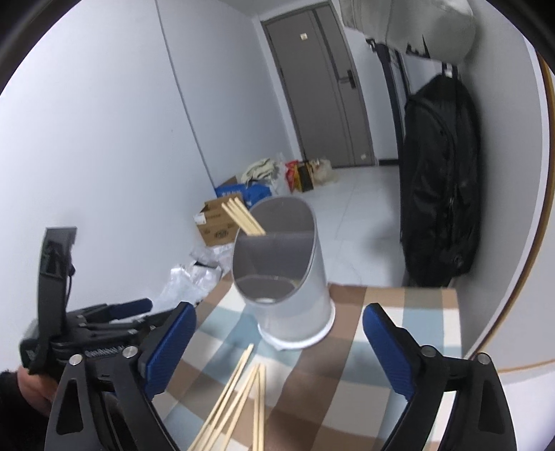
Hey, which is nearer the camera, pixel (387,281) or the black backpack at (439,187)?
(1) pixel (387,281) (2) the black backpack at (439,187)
(2)

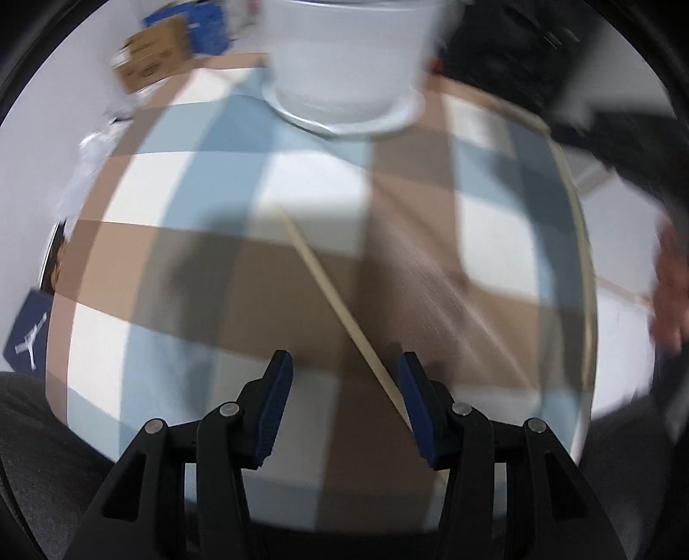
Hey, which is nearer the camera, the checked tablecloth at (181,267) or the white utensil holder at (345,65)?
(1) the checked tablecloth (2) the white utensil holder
(2)

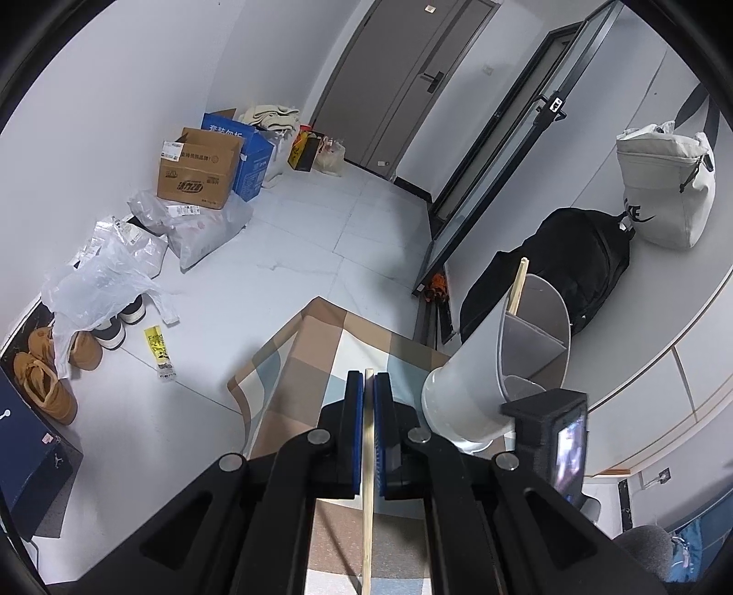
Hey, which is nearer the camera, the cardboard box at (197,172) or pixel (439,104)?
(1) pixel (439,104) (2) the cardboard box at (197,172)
(2)

